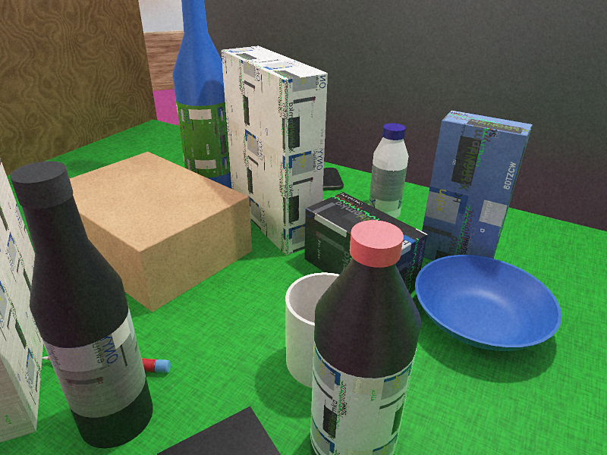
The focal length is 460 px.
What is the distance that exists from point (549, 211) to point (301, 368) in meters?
0.66

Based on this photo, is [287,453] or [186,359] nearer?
[287,453]

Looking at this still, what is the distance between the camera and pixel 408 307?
0.923 ft

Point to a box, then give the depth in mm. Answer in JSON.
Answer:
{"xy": [275, 139], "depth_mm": 533}

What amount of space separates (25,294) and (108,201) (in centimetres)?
14.9

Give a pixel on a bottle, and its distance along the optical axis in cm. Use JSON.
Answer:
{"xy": [363, 349], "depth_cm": 27.2}

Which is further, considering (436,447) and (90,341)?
(436,447)

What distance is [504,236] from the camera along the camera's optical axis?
64.7cm

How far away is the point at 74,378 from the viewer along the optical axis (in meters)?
0.33

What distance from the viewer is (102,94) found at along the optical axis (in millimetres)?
900

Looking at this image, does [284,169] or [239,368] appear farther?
[284,169]

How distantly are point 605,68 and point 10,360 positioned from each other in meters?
0.86

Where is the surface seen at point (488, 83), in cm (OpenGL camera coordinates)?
(32.5, 25.4, -81.5)

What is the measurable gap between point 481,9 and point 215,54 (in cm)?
45.5

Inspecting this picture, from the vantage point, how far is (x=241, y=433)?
15.05 inches

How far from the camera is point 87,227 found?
0.53 metres

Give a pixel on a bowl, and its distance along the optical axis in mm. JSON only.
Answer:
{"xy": [487, 302], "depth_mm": 522}

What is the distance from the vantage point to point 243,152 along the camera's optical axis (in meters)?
0.63

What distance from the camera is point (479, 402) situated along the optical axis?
1.362 ft

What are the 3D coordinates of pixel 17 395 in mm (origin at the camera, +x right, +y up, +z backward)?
(-221, -130, -358)
